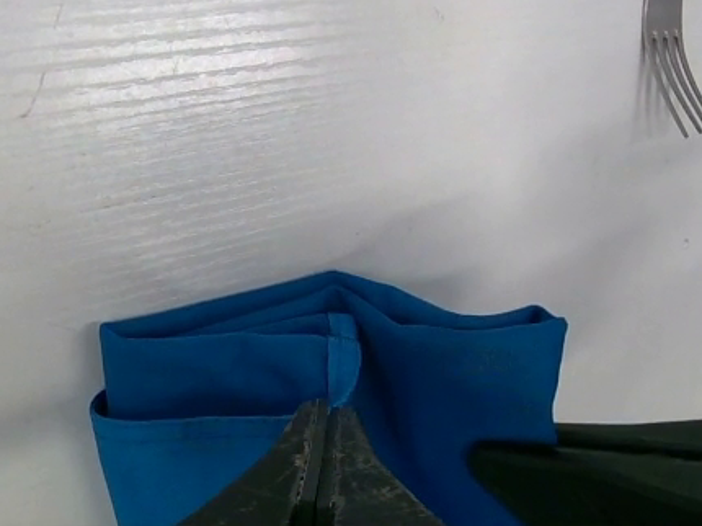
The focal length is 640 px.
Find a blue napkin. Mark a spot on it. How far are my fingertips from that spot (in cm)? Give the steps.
Where the fingertips would meet: at (328, 415), depth ≈ 14.9 cm
Blue napkin: at (209, 378), depth ≈ 17.2 cm
Forward = object depth - fingertip depth = 17.2 - 14.9 = 2.3 cm
Right of the fingertips ≈ -3.3 cm
Down from the fingertips ≈ -0.8 cm
Total distance = √(forward² + right² + down²) = √(2.3² + (-3.3)² + (-0.8)²) = 4.1 cm
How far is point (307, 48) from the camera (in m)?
0.181
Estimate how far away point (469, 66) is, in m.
0.213
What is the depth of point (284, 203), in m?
0.189
